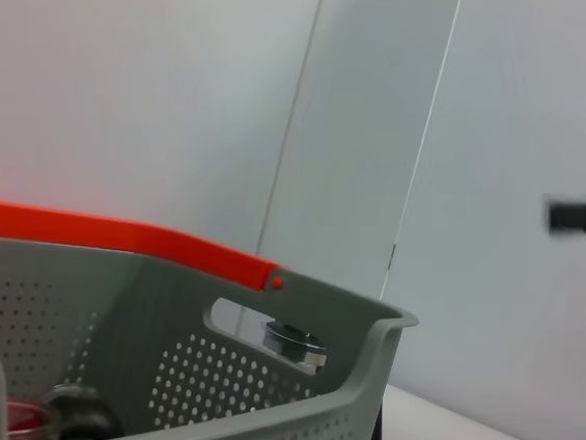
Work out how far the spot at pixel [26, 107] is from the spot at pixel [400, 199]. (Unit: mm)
About 656 mm

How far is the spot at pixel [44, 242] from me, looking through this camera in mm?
About 444 mm

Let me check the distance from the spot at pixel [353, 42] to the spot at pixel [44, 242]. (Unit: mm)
About 447 mm

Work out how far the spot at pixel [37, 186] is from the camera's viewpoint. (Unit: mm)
About 450 mm

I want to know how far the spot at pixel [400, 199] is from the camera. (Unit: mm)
About 984 mm

